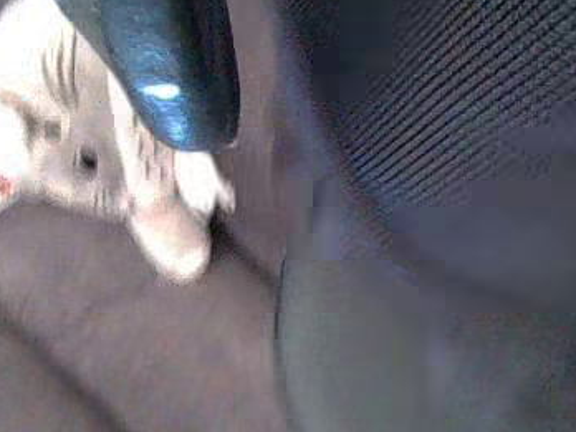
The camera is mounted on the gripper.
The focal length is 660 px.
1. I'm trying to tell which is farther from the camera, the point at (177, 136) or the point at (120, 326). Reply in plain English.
Between the point at (177, 136) and the point at (120, 326), the one lying at greater depth is the point at (120, 326).
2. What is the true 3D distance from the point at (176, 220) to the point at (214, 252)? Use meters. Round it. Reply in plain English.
distance from the point at (176, 220) to the point at (214, 252) is roughly 0.07 m
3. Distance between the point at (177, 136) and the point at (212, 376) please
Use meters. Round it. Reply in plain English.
The distance separating the point at (177, 136) and the point at (212, 376) is roughly 0.71 m.
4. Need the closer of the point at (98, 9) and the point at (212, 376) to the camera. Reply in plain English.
Of the point at (98, 9) and the point at (212, 376), the one in front from the camera's view is the point at (98, 9).
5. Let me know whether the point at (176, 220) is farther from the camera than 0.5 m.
Yep
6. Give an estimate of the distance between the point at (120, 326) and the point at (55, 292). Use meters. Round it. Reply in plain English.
The direct distance between the point at (120, 326) and the point at (55, 292) works out to 0.10 m.
